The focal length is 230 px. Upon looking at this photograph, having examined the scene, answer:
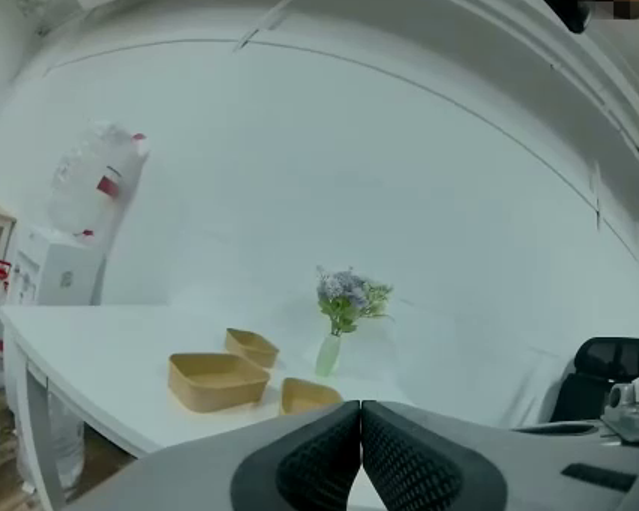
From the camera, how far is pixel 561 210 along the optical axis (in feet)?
3.015

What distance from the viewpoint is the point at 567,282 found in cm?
82.2

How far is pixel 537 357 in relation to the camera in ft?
2.434

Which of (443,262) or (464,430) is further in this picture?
(443,262)

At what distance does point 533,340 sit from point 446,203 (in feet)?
2.691

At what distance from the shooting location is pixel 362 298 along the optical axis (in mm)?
586

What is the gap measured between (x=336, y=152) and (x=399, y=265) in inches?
21.43

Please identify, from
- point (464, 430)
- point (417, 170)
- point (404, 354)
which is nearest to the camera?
point (464, 430)

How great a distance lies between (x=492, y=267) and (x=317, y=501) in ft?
3.629

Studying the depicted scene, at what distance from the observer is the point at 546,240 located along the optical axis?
87.4cm

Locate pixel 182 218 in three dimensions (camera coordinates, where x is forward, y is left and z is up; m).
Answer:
(0.883, 0.554, 0.162)

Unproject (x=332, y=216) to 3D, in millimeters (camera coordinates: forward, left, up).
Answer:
(878, -47, 151)

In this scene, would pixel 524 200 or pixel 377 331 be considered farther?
pixel 524 200

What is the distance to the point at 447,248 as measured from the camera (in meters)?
0.858

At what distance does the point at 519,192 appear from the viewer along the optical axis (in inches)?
36.59

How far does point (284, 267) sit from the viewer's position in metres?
0.836

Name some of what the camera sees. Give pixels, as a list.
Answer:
- containers (219, 379)

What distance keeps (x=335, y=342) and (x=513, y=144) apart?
1471 mm
